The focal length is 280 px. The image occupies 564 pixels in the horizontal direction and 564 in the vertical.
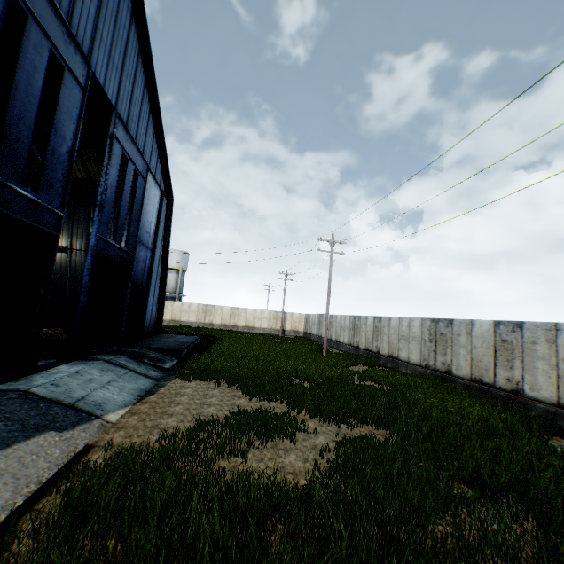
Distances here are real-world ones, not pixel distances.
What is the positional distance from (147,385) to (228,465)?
20.8 ft

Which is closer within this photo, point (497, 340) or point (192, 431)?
point (192, 431)

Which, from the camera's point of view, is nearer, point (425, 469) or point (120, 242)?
point (425, 469)

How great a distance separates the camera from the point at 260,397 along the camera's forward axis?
10.2m

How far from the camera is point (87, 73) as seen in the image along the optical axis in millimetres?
9901

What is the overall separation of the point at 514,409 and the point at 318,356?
38.1 feet

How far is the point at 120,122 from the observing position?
1271 centimetres

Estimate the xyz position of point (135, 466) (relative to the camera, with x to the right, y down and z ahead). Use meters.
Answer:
(-2.73, 3.44, 5.27)

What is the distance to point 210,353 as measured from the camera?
1905 cm

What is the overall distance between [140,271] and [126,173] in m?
6.34

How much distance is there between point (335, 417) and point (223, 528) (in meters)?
5.86

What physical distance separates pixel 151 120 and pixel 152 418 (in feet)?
54.8

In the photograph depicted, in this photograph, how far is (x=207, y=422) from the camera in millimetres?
7599

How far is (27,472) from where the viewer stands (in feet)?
15.0

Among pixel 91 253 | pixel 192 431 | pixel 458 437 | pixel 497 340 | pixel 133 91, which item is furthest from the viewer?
pixel 133 91

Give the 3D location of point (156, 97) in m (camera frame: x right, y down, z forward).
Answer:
(-7.34, -10.73, 16.61)

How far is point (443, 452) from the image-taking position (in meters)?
6.94

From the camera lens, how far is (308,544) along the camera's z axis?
3.66 meters

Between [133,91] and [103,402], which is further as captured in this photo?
[133,91]

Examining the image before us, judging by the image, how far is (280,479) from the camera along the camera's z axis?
5047 mm

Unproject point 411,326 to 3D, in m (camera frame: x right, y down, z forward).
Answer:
(8.36, 2.93, 18.38)

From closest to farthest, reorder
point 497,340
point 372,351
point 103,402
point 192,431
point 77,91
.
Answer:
1. point 192,431
2. point 103,402
3. point 77,91
4. point 497,340
5. point 372,351

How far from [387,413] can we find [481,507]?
3837 millimetres
